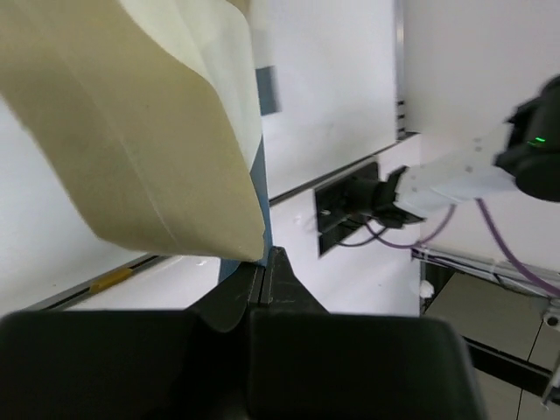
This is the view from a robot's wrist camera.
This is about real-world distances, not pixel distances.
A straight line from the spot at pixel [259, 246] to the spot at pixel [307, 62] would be 444 millimetres long.
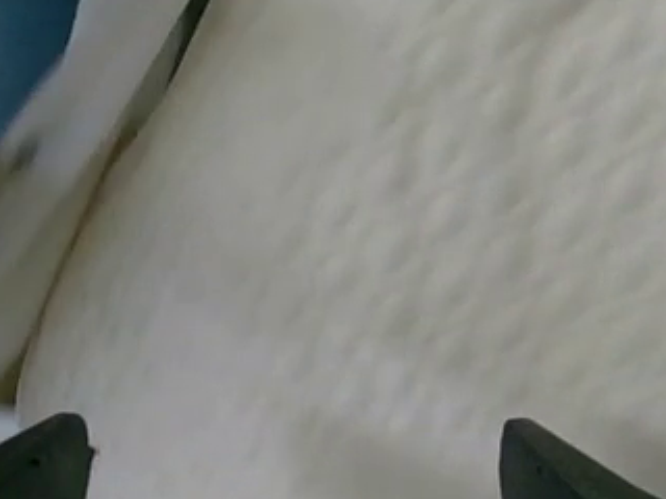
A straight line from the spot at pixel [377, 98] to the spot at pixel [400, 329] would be 60 millimetres long.
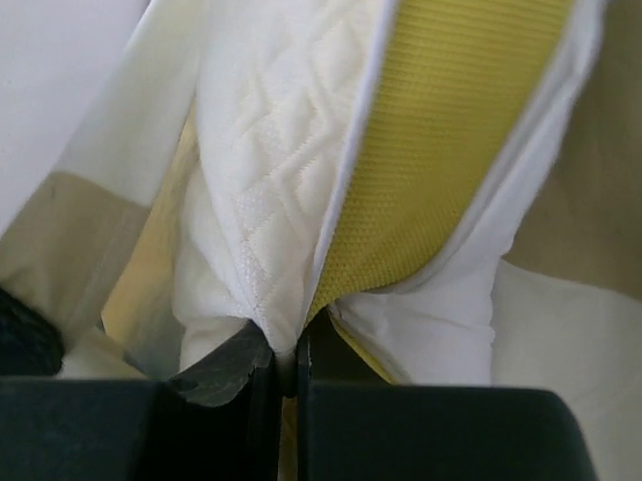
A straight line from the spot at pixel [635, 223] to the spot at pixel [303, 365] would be 212 millimetres long.
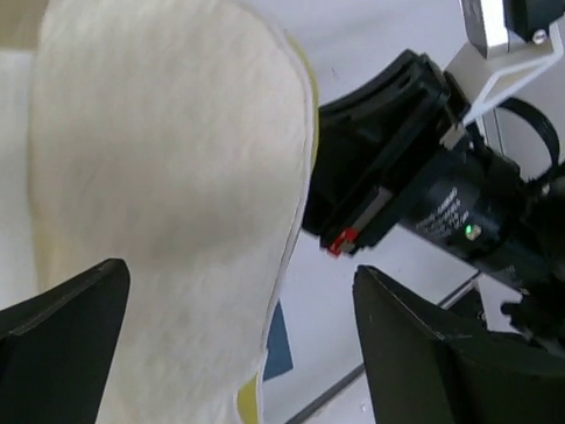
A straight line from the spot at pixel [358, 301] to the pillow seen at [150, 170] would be 101 millimetres long.
